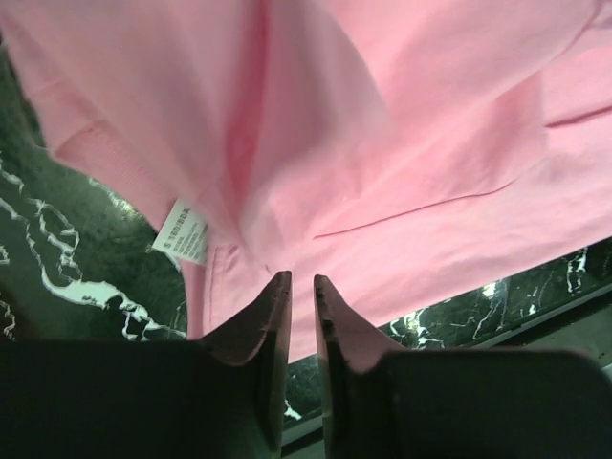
1. If the photo were mistakenly rotated 180 degrees and then flipped left-to-right, which side of centre would the pink cloth located at (411, 152) be on, right or left?
Right
2. If the pink cloth located at (411, 152) were pushed a little toward the left edge of the frame, would it get farther from the centre?
No
3. If the white size tag located at (182, 238) must end up exactly halfway across the photo, which way does it travel, right or left?
Right
